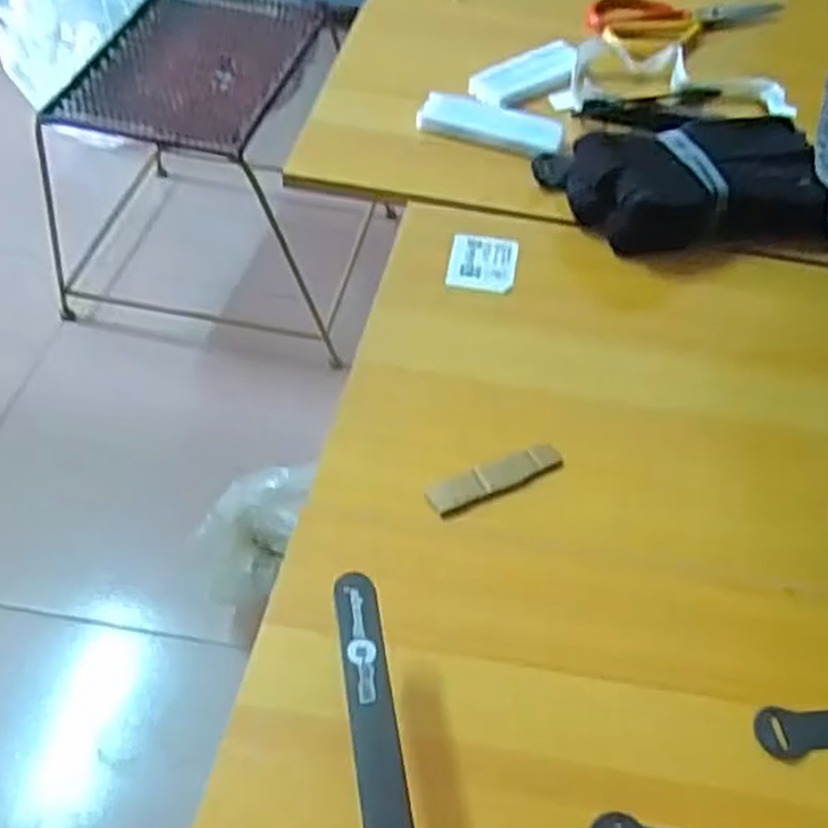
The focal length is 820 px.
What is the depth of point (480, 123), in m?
0.676
